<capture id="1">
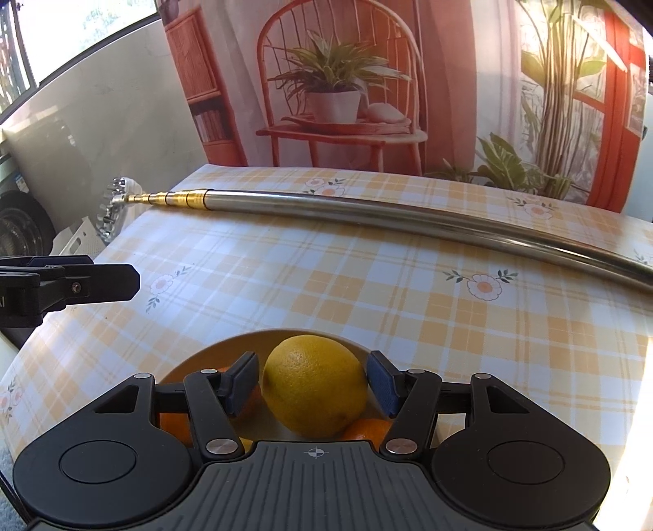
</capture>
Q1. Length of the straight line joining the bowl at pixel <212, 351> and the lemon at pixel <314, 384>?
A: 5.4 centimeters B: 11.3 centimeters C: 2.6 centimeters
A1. B

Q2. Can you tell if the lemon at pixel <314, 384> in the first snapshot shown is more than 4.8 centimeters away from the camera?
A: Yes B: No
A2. A

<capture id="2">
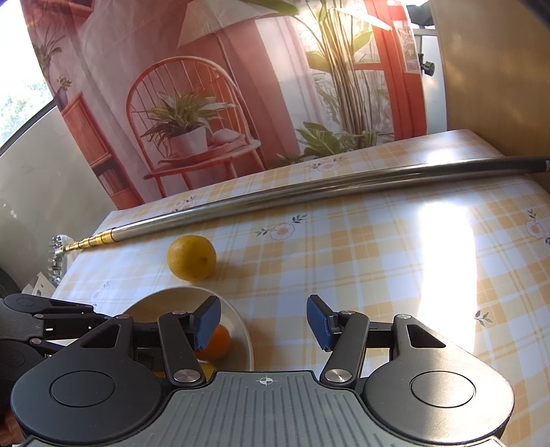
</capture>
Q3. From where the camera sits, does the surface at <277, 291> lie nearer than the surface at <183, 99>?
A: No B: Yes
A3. B

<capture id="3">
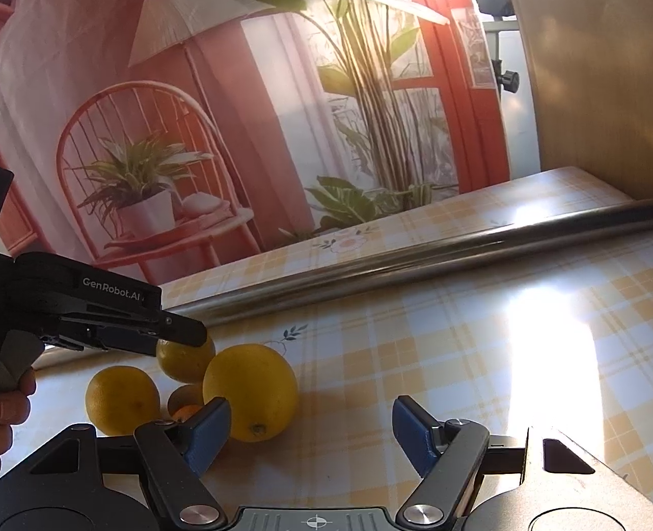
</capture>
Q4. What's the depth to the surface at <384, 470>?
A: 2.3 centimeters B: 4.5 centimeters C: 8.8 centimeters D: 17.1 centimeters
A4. D

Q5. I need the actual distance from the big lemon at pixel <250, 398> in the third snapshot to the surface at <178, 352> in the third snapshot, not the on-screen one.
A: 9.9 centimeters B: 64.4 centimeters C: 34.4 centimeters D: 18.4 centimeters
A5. A

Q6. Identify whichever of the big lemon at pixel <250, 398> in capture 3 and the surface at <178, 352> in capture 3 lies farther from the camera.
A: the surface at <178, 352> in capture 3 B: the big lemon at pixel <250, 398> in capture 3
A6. A

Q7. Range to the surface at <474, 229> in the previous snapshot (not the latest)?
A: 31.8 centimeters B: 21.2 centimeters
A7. B

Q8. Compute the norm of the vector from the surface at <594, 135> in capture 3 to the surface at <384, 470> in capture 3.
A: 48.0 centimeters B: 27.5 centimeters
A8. A

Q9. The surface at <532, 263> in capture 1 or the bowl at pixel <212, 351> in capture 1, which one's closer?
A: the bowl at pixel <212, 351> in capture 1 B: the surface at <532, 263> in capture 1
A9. A

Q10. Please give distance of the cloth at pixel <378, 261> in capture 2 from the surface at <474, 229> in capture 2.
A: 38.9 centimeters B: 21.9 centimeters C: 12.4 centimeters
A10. C

